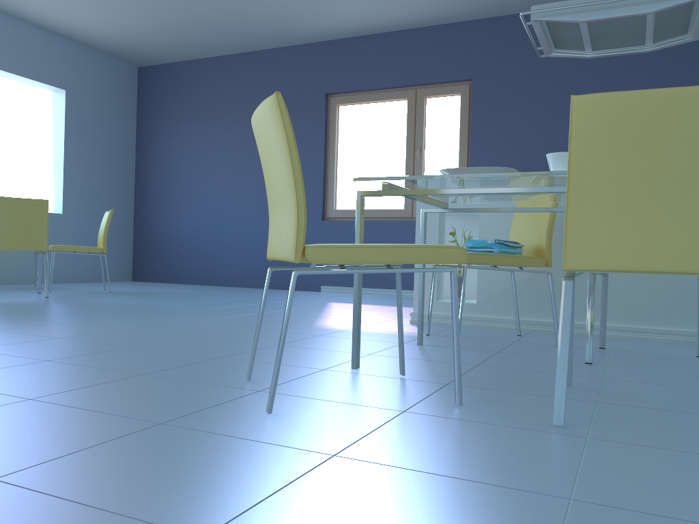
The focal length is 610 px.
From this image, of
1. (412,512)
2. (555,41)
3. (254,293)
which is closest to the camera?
(412,512)

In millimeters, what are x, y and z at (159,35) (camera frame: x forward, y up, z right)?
(6016, 2249, -1889)

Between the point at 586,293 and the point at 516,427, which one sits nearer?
the point at 516,427

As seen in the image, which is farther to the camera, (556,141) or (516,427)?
(556,141)

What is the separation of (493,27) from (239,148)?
111 inches

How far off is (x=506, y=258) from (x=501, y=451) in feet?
4.74

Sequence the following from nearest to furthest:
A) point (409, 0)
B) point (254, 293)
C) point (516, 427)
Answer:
1. point (516, 427)
2. point (409, 0)
3. point (254, 293)

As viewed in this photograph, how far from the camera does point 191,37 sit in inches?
237

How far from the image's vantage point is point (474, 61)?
5383 mm

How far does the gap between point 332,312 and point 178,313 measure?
0.93 m

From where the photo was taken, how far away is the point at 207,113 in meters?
6.64

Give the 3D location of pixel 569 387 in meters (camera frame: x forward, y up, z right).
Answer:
(1.69, -0.35, 0.62)

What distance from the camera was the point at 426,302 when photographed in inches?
128

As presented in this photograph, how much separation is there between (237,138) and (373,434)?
567 cm

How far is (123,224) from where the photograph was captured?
6.95 metres

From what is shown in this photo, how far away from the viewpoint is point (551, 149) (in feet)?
16.7

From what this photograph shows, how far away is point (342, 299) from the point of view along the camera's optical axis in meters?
5.08

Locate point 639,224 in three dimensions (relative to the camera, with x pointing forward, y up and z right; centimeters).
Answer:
(124, 8, 60)

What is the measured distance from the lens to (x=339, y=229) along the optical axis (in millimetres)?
5936

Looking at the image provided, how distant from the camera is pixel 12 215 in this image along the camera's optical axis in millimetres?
4186

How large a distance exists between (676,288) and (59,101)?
5927mm

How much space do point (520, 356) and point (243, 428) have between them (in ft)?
4.38
